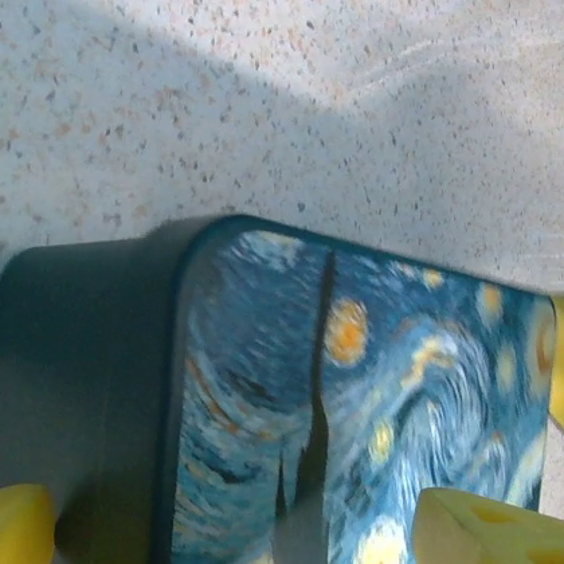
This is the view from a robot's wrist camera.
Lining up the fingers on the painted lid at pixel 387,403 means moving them 32 millimeters to the right and 9 millimeters up.
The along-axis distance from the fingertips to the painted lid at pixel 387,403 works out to 22 millimeters.
